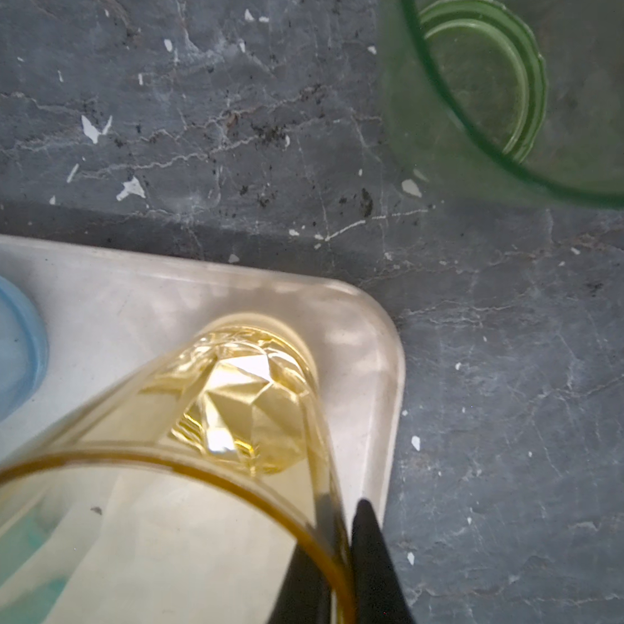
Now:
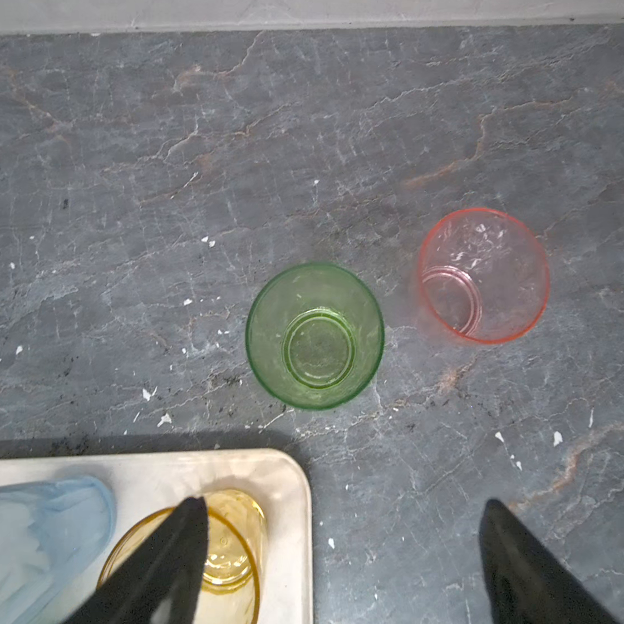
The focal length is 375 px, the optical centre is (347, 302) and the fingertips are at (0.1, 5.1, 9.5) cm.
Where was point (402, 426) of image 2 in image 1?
[578, 282]
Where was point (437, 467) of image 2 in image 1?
[616, 361]
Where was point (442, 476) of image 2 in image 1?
[620, 375]
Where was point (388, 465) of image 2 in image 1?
[537, 343]
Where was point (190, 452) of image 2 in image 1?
[181, 260]
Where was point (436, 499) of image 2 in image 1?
[599, 407]
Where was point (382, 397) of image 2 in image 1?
[558, 223]
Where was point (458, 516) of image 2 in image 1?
out of view
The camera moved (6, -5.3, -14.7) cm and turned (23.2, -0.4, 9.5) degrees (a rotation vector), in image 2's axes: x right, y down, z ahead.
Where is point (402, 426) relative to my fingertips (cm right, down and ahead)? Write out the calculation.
In image 1: (578, 282)
Lens distortion: small
Without the rotation = (578, 282) rotated by (-23.2, 0.4, -9.5) degrees = (598, 397)
Shift in x = 598 - 402 = 196 px
Pixels from centre = 598 - 347 = 251 px
Depth = (focal length * move right - pixels from centre * move ahead) / shift = (375 * 6 - 251 * (-14.7)) / 196 = (2250 - (-3689.7)) / 196 = 5939.7 / 196 = 30.3 cm
Right of the camera: about 4.4 cm
Down from the camera: about 9.4 cm
Offset = (right, down, depth) - fingertips = (4.4, 9.4, 30.3) - (0.1, 5.1, 9.5) = (4.3, 4.3, 20.8) cm
Between the fingers? no
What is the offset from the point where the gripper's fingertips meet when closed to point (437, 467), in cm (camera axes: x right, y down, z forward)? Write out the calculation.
In image 1: (616, 361)
Lens distortion: small
Without the rotation = (616, 361) rotated by (-23.2, 0.4, -9.5) degrees = (678, 481)
Shift in x = 678 - 437 = 241 px
Pixels from centre = 678 - 347 = 331 px
Depth = (focal length * move right - pixels from centre * move ahead) / shift = (375 * 6 - 331 * (-14.7)) / 241 = (2250 - (-4865.7)) / 241 = 7115.7 / 241 = 29.5 cm
Right of the camera: about 7.1 cm
Down from the camera: about 12.2 cm
Offset = (right, down, depth) - fingertips = (7.1, 12.2, 29.5) - (0.1, 5.1, 9.5) = (7.0, 7.1, 20.0) cm
Between the fingers? no
